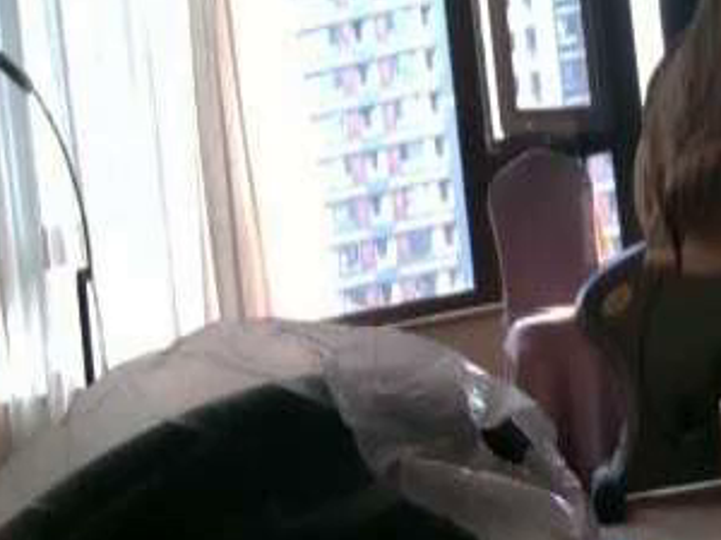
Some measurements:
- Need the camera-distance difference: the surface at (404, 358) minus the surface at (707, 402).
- Estimated -1.67 meters.
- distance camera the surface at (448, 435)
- Estimated at 0.23 meters.
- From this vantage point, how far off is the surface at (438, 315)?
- The camera is 2.90 meters from the surface at (438, 315).
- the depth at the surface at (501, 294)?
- Maybe 3.01 meters.
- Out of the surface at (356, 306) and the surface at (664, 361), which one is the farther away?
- It would be the surface at (356, 306).
